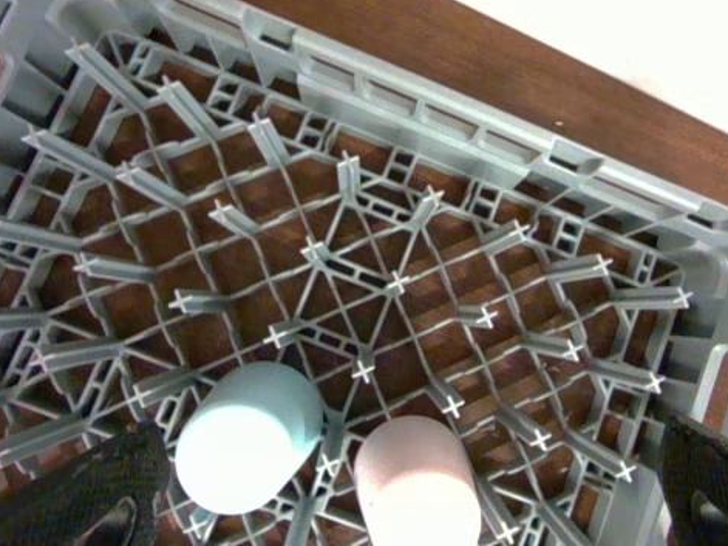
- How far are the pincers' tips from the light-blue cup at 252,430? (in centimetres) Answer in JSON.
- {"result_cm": 18.1}
